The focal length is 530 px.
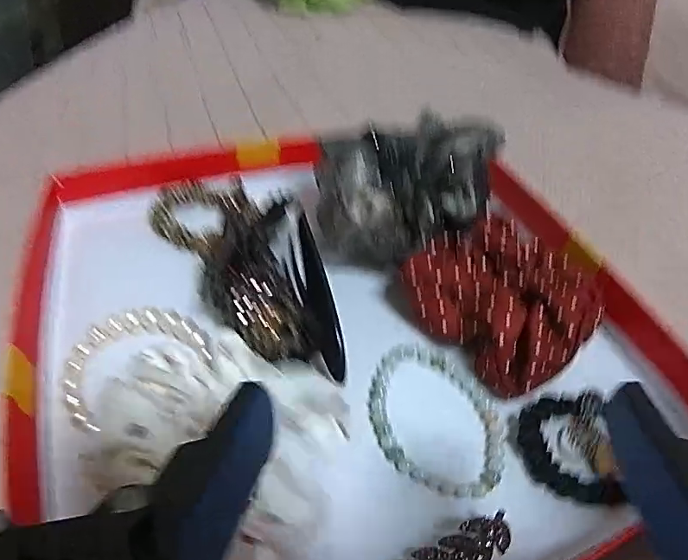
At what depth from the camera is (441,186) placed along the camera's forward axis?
0.837 feet

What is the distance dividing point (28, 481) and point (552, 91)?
1.778 ft

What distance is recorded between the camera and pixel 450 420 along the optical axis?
0.199m

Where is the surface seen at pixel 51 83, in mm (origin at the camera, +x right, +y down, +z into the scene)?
(-307, -188, 456)

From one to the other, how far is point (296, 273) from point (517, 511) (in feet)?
0.400

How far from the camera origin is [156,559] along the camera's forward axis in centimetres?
7.1

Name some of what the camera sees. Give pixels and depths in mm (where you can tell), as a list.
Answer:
- pale bead bracelet (435, 421)
- red dotted scrunchie (504, 315): 201 mm
- white scrunchie (283, 484): 139 mm
- pearl bracelet (136, 354)
- black hair tie (564, 453)
- red-rimmed tray (30, 328): 204 mm

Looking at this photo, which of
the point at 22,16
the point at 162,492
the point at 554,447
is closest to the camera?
the point at 162,492

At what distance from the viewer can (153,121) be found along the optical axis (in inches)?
15.27

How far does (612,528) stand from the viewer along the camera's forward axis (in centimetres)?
16.3

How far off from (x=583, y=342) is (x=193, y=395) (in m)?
0.170

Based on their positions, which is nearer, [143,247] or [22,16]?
[143,247]

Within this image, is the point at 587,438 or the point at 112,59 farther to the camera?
the point at 112,59

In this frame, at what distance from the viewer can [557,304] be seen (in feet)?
0.671

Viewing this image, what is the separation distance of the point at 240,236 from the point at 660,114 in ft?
1.674

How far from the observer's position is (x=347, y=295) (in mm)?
247

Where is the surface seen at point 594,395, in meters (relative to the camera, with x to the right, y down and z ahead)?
(0.101, 0.049, 0.197)

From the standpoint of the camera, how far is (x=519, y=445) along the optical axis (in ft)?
0.618
